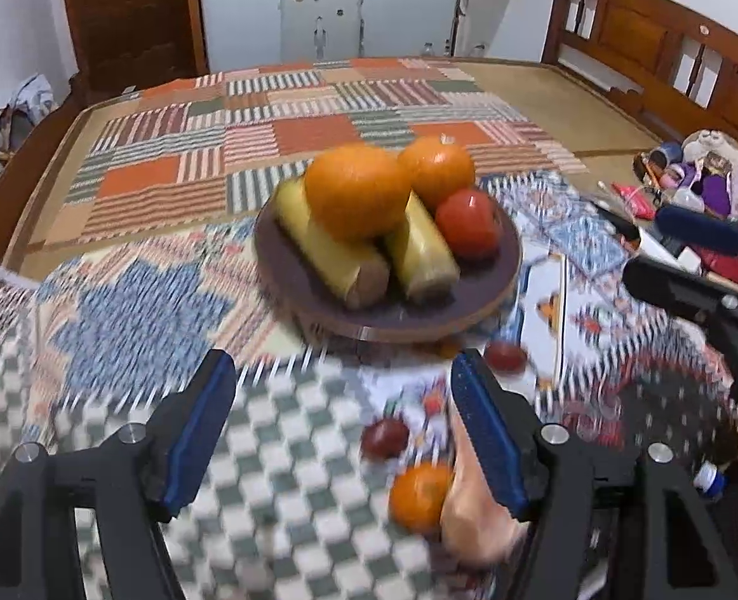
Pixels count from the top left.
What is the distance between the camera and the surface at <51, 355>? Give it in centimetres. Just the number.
20.4
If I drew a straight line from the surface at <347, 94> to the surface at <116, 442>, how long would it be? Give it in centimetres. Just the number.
104.1
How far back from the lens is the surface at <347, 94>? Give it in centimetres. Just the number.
93.5
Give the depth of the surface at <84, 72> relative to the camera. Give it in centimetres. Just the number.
175.5
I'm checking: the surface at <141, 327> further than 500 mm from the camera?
no
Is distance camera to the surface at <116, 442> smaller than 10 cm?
yes
